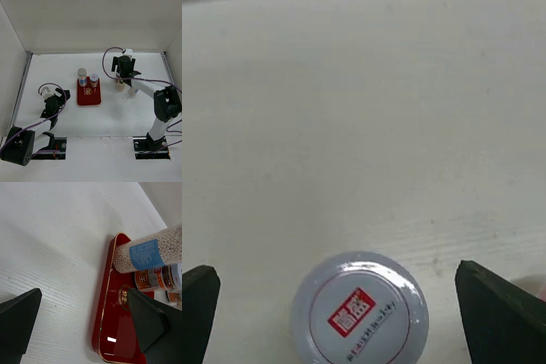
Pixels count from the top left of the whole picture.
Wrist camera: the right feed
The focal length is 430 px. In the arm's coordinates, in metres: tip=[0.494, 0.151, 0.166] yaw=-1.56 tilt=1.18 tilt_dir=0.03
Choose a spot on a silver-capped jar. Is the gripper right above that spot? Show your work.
Silver-capped jar: pixel (359, 317)
Going straight down, the gripper lands at: (345, 291)
Offset right in the picture ≈ 0.006 m
Offset up in the picture ≈ -0.012 m
Picture right, in the arm's axes = (cos(yaw), sin(yaw)) = (cos(-1.56), sin(-1.56)) = (0.011, -1.000)
Picture up, in the arm's axes = (-sin(yaw), cos(yaw)) = (1.000, 0.011)
Move = offset right × picture right + offset up × picture up = 0.006 × (0.011, -1.000) + (-0.012) × (1.000, 0.011) = (-0.012, -0.006) m
New position = tip + move = (0.494, 0.151) + (-0.012, -0.006) = (0.482, 0.145) m
Distance to move = √((-0.012)² + (-0.006)²) = 0.013 m
Lined up (within 0.02 m)? 0.013 < 0.02, so yes
